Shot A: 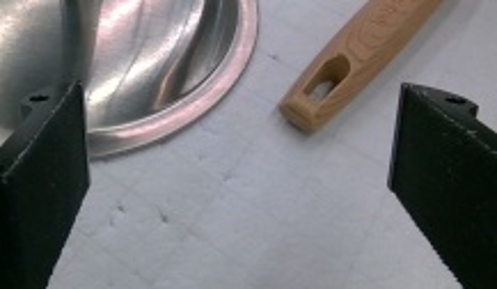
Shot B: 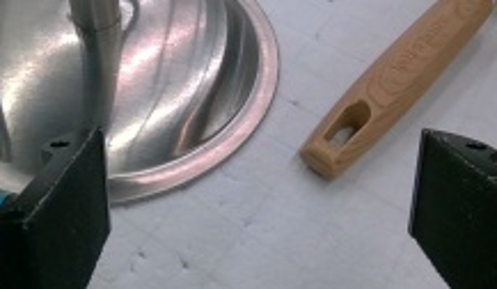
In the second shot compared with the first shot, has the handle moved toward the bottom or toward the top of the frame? toward the bottom
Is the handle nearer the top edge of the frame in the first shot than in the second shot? yes
